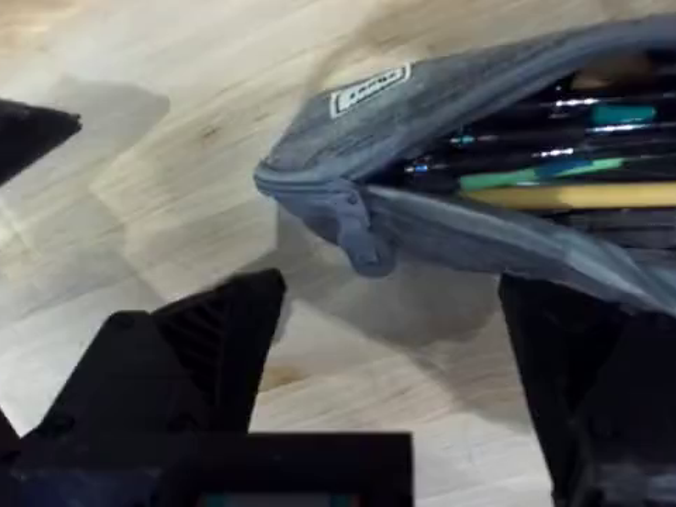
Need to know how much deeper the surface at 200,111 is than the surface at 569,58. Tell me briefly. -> Estimated 14.1 cm.
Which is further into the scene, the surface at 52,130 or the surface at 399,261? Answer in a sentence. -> The surface at 399,261 is further.
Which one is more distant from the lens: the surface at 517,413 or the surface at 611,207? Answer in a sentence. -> It's the surface at 517,413.
